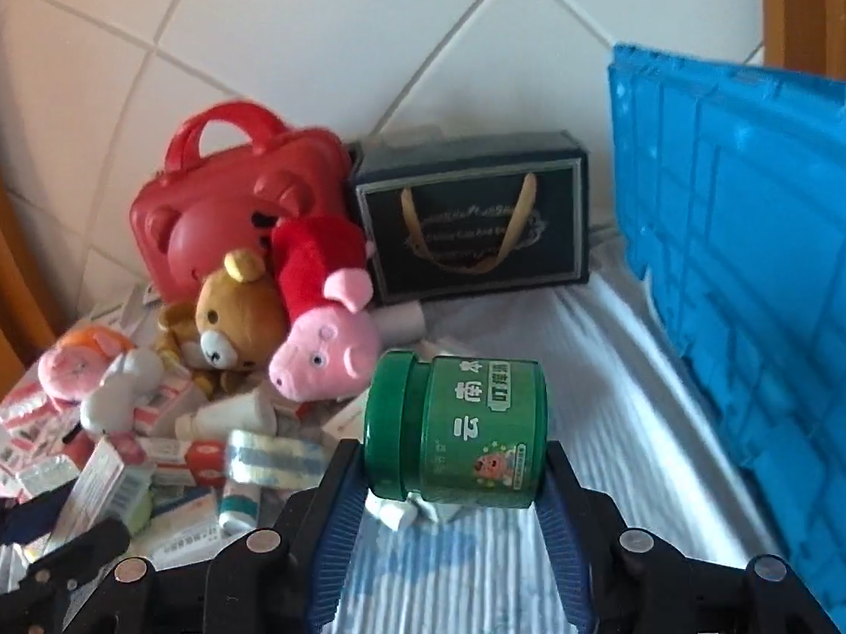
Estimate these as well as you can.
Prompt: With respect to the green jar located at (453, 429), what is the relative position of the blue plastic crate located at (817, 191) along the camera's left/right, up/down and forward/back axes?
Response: 0.170 m right, 0.087 m up, 0.054 m forward.

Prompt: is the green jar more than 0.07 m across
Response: Nope.

